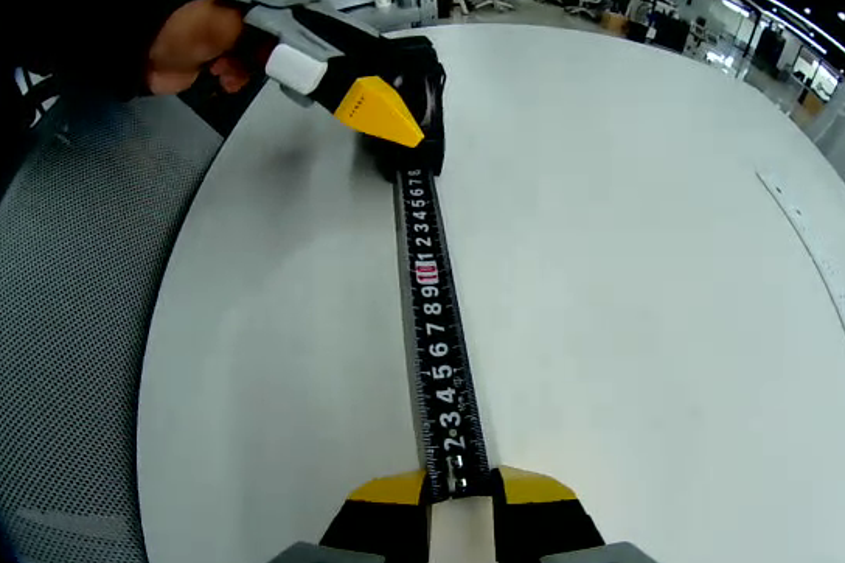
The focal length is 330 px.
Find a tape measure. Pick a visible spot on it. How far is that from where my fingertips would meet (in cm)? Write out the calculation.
Where the fingertips would meet: at (460, 466), depth ≈ 12.5 cm
Tape measure: at (451, 437), depth ≈ 11.9 cm
Forward = object depth - fingertip depth = 11.9 - 12.5 = -0.6 cm
Right of the fingertips ≈ -0.4 cm
Down from the fingertips ≈ -1.6 cm
Straight-line distance = √(forward² + right² + down²) = √((-0.6)² + (-0.4)² + (-1.6)²) = 1.8 cm
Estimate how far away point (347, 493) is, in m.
0.123
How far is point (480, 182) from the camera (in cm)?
20.1
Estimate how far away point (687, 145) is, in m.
0.236
